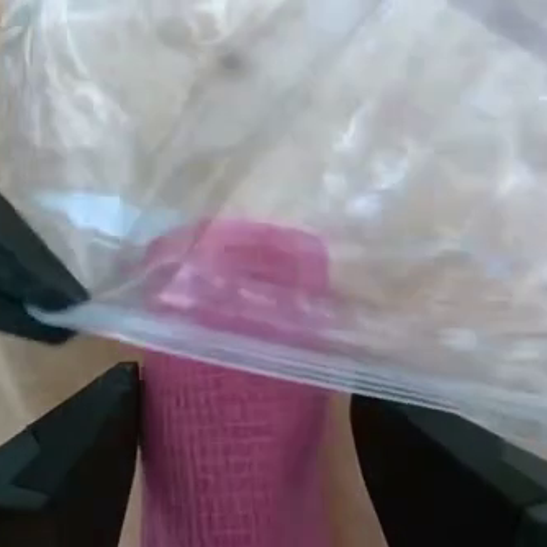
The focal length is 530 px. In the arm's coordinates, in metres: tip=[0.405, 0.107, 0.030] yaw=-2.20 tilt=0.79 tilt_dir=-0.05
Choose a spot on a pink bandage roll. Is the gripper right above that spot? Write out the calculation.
Pink bandage roll: pixel (236, 533)
Going straight down, the gripper lands at: (252, 386)
Error right in the image ≈ -0.003 m
Error up in the image ≈ -0.028 m
Image right, in the arm's axes = (cos(yaw), sin(yaw)) = (cos(-2.20), sin(-2.20)) = (-0.589, -0.808)
Image up, in the arm's axes = (-sin(yaw), cos(yaw)) = (0.808, -0.589)
Move = error right × image right + error up × image up = -0.003 × (-0.589, -0.808) + (-0.028) × (0.808, -0.589) = (-0.021, 0.019) m
Goal = tip + move = (0.405, 0.107) + (-0.021, 0.019) = (0.384, 0.126) m
Distance to move = √((-0.021)² + 0.019²) = 0.028 m
Lined up (within 0.02 m)? 0.028 ≥ 0.02, so no
